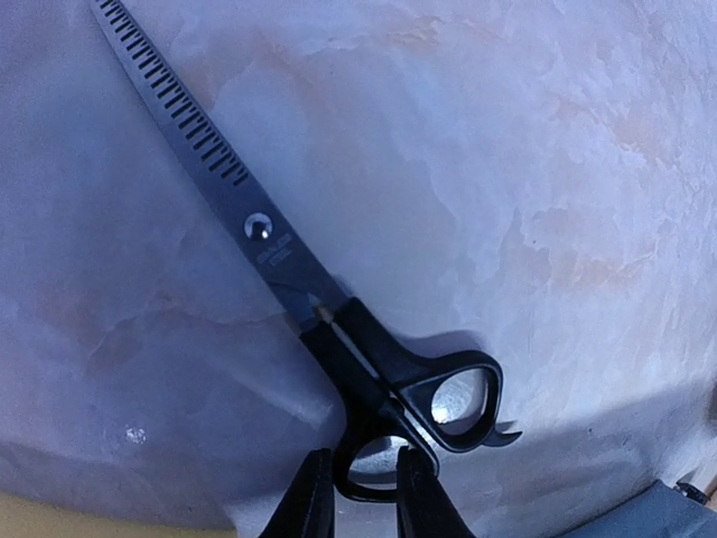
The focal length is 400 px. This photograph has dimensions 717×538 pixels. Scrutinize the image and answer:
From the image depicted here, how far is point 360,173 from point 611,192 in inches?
3.48

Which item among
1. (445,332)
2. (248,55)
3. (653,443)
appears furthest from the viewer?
(653,443)

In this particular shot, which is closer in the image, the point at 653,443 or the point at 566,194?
the point at 566,194

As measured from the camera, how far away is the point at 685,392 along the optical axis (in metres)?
0.160

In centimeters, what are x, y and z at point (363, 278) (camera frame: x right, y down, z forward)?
(0.1, 0.2, 9.1)

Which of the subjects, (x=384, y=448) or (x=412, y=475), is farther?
(x=384, y=448)

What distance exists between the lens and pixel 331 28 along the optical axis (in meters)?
0.079

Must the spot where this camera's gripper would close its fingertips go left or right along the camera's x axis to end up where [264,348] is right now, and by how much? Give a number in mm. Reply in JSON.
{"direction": "left", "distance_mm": 23}

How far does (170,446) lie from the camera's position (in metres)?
0.083

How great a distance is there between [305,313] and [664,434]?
0.697ft

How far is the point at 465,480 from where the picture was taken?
4.47 inches

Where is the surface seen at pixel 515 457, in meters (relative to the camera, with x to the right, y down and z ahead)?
(0.054, 0.065, 0.119)

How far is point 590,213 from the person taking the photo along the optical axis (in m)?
0.111

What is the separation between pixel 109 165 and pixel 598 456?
0.201 m

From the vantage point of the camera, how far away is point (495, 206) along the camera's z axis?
99 millimetres

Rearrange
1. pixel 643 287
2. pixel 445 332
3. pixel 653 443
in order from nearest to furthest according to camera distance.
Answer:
pixel 445 332, pixel 643 287, pixel 653 443

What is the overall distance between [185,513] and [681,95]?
0.795ft

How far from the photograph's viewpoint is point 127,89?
2.68 inches

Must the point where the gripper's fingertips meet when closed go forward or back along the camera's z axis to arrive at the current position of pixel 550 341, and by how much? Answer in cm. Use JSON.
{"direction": "forward", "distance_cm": 2.0}

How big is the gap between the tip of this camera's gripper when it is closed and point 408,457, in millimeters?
15

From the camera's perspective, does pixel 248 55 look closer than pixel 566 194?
Yes

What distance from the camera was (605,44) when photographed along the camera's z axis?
4.11 inches

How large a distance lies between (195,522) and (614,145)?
176 millimetres

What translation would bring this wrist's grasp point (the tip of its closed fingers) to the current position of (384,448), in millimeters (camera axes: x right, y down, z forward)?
(6, -2, 7)

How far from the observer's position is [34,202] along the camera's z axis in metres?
0.065

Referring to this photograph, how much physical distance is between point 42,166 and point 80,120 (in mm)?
13

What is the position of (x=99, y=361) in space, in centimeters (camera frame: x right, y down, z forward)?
(-5.9, 2.1, 7.5)
